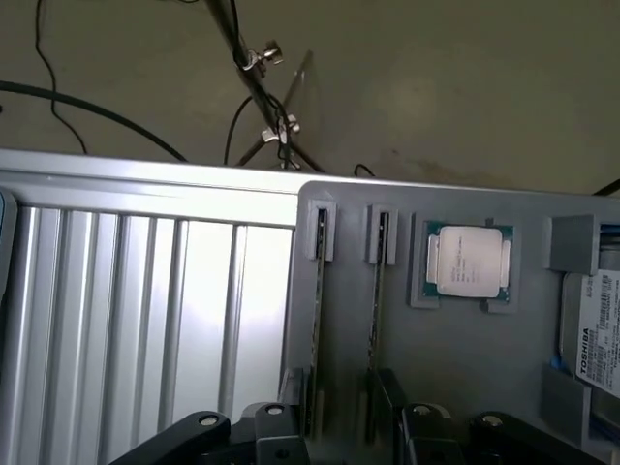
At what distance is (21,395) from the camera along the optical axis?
10.17 inches

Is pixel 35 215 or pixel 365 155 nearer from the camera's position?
pixel 35 215

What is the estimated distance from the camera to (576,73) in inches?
44.15

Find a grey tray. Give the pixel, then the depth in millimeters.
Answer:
(484, 358), 238 millimeters

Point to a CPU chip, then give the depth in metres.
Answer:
(468, 263), 0.226 metres

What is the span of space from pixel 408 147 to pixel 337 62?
13.04 inches

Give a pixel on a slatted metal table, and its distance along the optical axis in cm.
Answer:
(145, 321), 26.0 cm

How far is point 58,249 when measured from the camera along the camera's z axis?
0.855ft

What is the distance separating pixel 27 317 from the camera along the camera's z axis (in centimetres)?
25.9

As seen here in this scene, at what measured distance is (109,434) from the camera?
0.846ft

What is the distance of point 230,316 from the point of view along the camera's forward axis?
259 mm

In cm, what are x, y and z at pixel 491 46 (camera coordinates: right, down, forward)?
(54.6, -56.9, 112.9)

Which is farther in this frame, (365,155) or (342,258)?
(365,155)

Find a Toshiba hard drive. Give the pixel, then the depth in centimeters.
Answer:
(590, 334), 20.4 centimeters

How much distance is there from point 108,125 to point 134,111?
0.285 ft

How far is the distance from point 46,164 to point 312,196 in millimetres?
188

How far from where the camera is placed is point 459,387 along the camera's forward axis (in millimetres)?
238

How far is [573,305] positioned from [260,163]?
0.897m

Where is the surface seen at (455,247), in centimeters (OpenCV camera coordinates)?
(8.7, 0.6, 22.7)

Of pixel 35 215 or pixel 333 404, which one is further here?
pixel 35 215

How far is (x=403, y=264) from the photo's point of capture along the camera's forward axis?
9.34 inches
